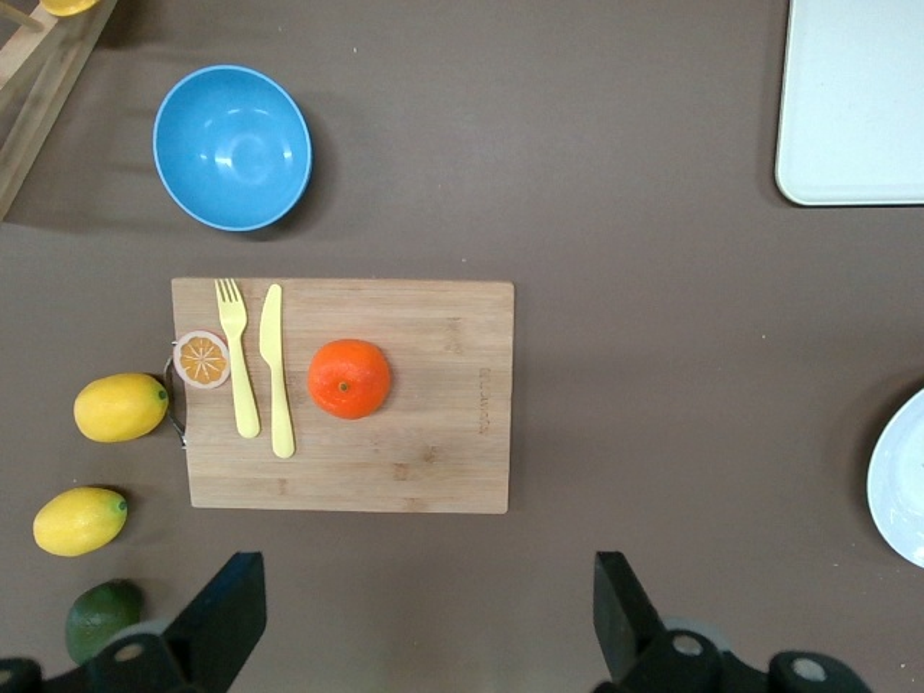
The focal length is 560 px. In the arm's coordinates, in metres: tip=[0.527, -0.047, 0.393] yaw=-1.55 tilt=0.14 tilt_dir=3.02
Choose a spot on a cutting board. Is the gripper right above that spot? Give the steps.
Cutting board: pixel (430, 454)
Going straight down, the gripper lands at: (463, 327)
Error right in the picture ≈ -0.036 m
Error up in the picture ≈ -0.129 m
Picture right, in the arm's axes = (cos(yaw), sin(yaw)) = (cos(-1.55), sin(-1.55)) = (0.021, -1.000)
Picture up, in the arm's axes = (-sin(yaw), cos(yaw)) = (1.000, 0.021)
Move = error right × picture right + error up × picture up = -0.036 × (0.021, -1.000) + (-0.129) × (1.000, 0.021) = (-0.130, 0.033) m
Target = tip + move = (0.527, -0.047) + (-0.130, 0.033) = (0.397, -0.014) m
Length of the move = √((-0.130)² + 0.033²) = 0.134 m
Lined up (within 0.02 m)? 0.134 ≥ 0.02, so no
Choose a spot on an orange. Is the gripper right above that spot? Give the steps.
Orange: pixel (348, 371)
Going straight down, the gripper lands at: (463, 327)
Error right in the picture ≈ -0.102 m
Error up in the picture ≈ -0.028 m
Picture right, in the arm's axes = (cos(yaw), sin(yaw)) = (cos(-1.55), sin(-1.55)) = (0.021, -1.000)
Picture up, in the arm's axes = (-sin(yaw), cos(yaw)) = (1.000, 0.021)
Move = error right × picture right + error up × picture up = -0.102 × (0.021, -1.000) + (-0.028) × (1.000, 0.021) = (-0.030, 0.101) m
Target = tip + move = (0.527, -0.047) + (-0.030, 0.101) = (0.497, 0.054) m
Length of the move = √((-0.030)² + 0.101²) = 0.105 m
Lined up (within 0.02 m)? 0.105 ≥ 0.02, so no
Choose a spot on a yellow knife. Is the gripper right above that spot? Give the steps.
Yellow knife: pixel (270, 321)
Going straight down, the gripper lands at: (463, 327)
Error right in the picture ≈ -0.188 m
Error up in the picture ≈ 0.010 m
Picture right, in the arm's axes = (cos(yaw), sin(yaw)) = (cos(-1.55), sin(-1.55)) = (0.021, -1.000)
Picture up, in the arm's axes = (-sin(yaw), cos(yaw)) = (1.000, 0.021)
Move = error right × picture right + error up × picture up = -0.188 × (0.021, -1.000) + 0.010 × (1.000, 0.021) = (0.006, 0.188) m
Target = tip + move = (0.527, -0.047) + (0.006, 0.188) = (0.533, 0.141) m
Length of the move = √(0.006² + 0.188²) = 0.188 m
Lined up (within 0.02 m)? 0.188 ≥ 0.02, so no
